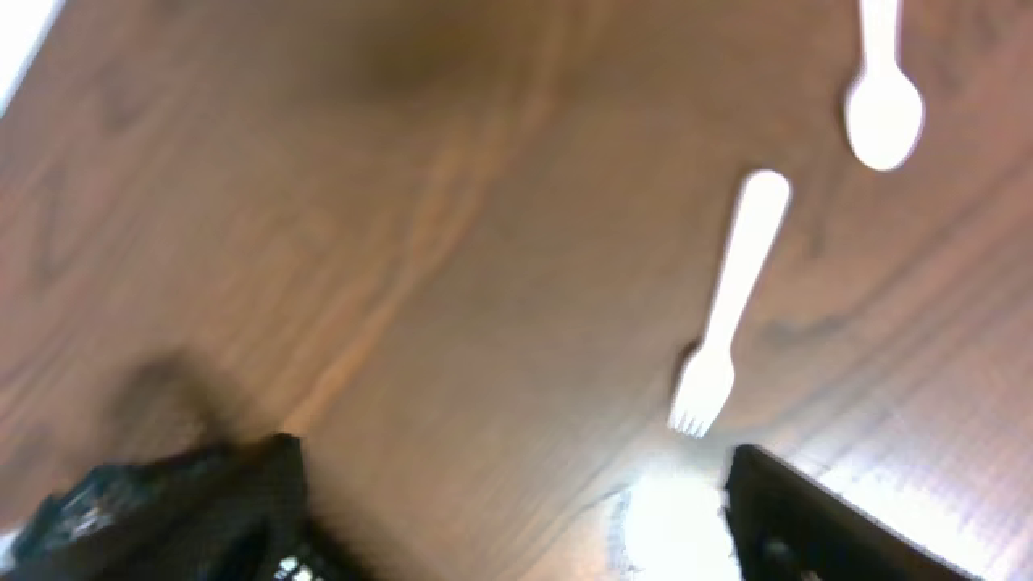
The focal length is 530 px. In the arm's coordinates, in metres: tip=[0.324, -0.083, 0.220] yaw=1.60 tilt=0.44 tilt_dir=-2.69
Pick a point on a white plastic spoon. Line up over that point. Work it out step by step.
White plastic spoon: pixel (883, 99)
Where the gripper would land: (585, 336)
Gap right in the image ~ 0.161 m
Gap up in the image ~ 0.134 m
Image right, in the arm's axes = (cos(yaw), sin(yaw)) = (cos(1.60), sin(1.60)) = (-0.029, 1.000)
Image up, in the arm's axes = (-sin(yaw), cos(yaw)) = (-1.000, -0.029)
Move = gap right * image right + gap up * image up = 0.161 * (-0.029, 1.000) + 0.134 * (-1.000, -0.029) = (-0.139, 0.157) m
New position = tip + move = (0.324, -0.083) + (-0.139, 0.157) = (0.185, 0.074) m
Distance to move = sqrt((-0.139)**2 + 0.157**2) = 0.210 m
Lined up already (within 0.02 m)? 0.210 >= 0.02, so no
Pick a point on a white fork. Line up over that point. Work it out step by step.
White fork: pixel (707, 370)
Where the gripper would land: (585, 336)
Gap right in the image ~ 0.072 m
Gap up in the image ~ -0.018 m
Image right, in the arm's axes = (cos(yaw), sin(yaw)) = (cos(1.60), sin(1.60)) = (-0.029, 1.000)
Image up, in the arm's axes = (-sin(yaw), cos(yaw)) = (-1.000, -0.029)
Move = gap right * image right + gap up * image up = 0.072 * (-0.029, 1.000) + (-0.018) * (-1.000, -0.029) = (0.016, 0.073) m
New position = tip + move = (0.324, -0.083) + (0.016, 0.073) = (0.340, -0.010) m
Distance to move = sqrt(0.016**2 + 0.073**2) = 0.075 m
Lined up already (within 0.02 m)? 0.075 >= 0.02, so no
